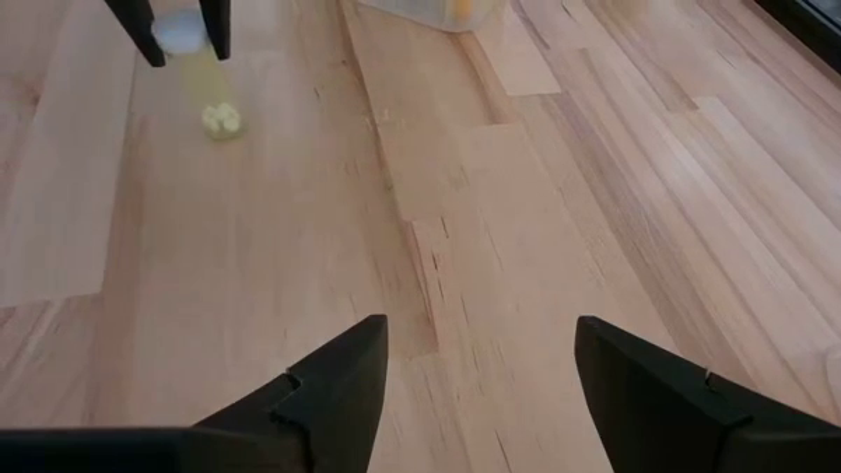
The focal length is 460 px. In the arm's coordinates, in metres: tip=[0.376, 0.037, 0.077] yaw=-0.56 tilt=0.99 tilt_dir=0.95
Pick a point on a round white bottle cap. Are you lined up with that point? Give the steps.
Round white bottle cap: at (178, 28)
Where the gripper would land if lowered straight down: (449, 434)
Offset right in the image ≈ -0.134 m
Offset up in the image ≈ 0.161 m
Image right, in the arm's axes = (cos(yaw), sin(yaw)) = (cos(-0.56), sin(-0.56)) = (0.847, -0.531)
Image up, in the arm's axes = (-sin(yaw), cos(yaw)) = (0.531, 0.847)
Move = offset right × image right + offset up × image up = -0.134 × (0.847, -0.531) + 0.161 × (0.531, 0.847) = (-0.028, 0.208) m
Goal = tip + move = (0.376, 0.037) + (-0.028, 0.208) = (0.348, 0.245) m
Length of the move = √((-0.028)² + 0.208²) = 0.210 m
Lined up (within 0.02 m)? 0.210 ≥ 0.02, so no
